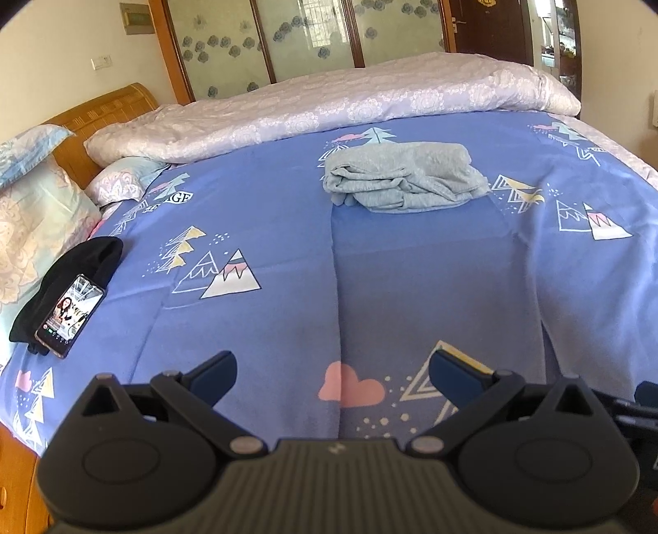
Prompt: What's the length of the vector from the crumpled grey pants located at x=405, y=177 to pixel x=225, y=426? Measure in meters.
Response: 0.411 m

Prompt: Quick one: depth of the crumpled grey pants located at x=405, y=177? Measure in meters.
Response: 0.411 m

Prompt: How much distance separates the camera from pixel x=340, y=140? Measure in meters.
Response: 0.725 m

Prompt: Find the depth of pixel x=502, y=49. Measure in meters.
Response: 1.675 m

Prompt: Which has the larger distance to the camera, pixel x=563, y=136 or pixel x=121, y=70?
Response: pixel x=121, y=70

Prompt: Say the depth of pixel x=175, y=132. Measure in meters.
Response: 0.974 m

